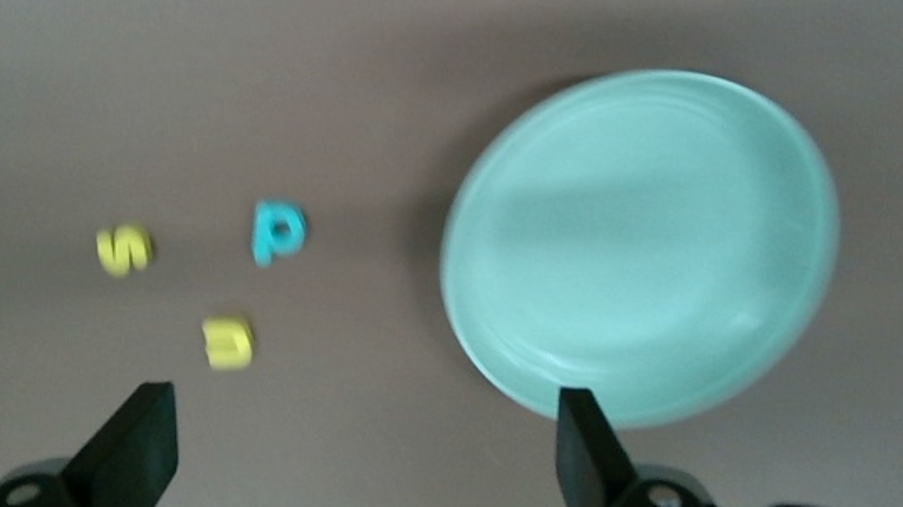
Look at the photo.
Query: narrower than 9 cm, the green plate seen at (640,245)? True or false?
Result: False.
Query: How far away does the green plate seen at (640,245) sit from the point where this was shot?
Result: 34.7 cm.
